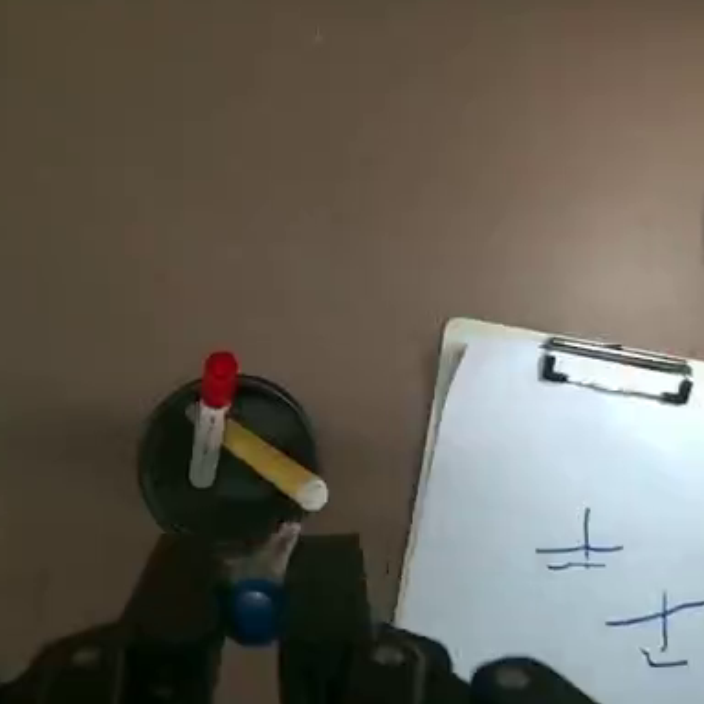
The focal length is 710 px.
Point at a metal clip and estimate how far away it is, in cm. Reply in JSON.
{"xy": [613, 365], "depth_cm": 44.5}
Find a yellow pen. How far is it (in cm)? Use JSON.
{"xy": [272, 464], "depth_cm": 35.3}
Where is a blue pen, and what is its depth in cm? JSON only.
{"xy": [253, 611], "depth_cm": 12.8}
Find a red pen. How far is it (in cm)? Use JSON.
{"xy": [213, 402], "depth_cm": 33.4}
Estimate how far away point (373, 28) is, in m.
0.447
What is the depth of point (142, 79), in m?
0.443
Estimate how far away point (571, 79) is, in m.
0.451
